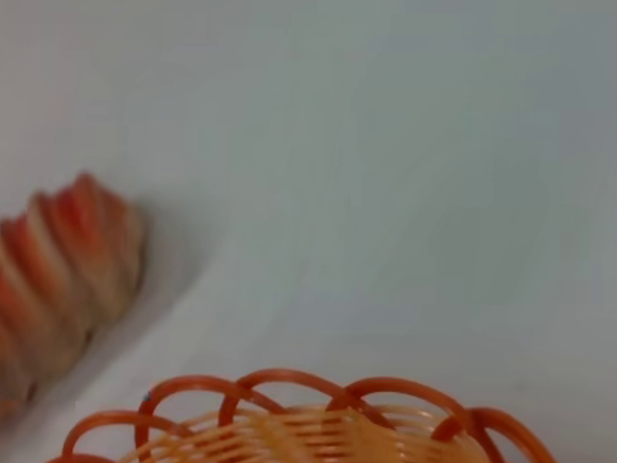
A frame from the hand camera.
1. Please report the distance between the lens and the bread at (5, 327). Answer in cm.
about 34.0 cm
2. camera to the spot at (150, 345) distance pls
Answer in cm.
about 34.5 cm
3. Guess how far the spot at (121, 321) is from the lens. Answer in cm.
about 35.8 cm
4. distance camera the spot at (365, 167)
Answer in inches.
about 13.3 in
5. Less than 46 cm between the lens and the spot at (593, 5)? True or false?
true
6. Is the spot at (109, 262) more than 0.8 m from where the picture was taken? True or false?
false
